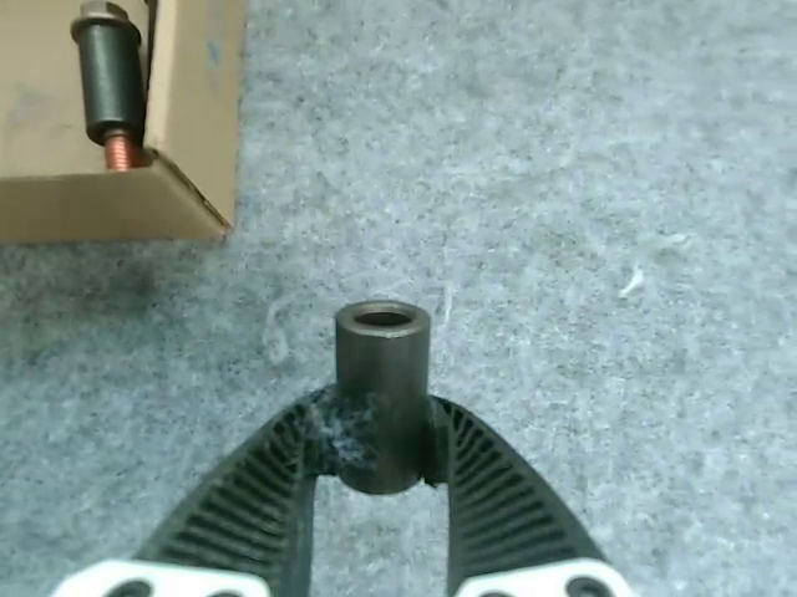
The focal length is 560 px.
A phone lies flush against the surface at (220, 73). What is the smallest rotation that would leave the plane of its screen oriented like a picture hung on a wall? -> roughly 1°
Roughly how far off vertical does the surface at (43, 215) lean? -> roughly 2°
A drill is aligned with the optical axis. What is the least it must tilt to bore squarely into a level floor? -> roughly 14°
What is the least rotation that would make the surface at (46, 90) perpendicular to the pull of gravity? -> roughly 1°
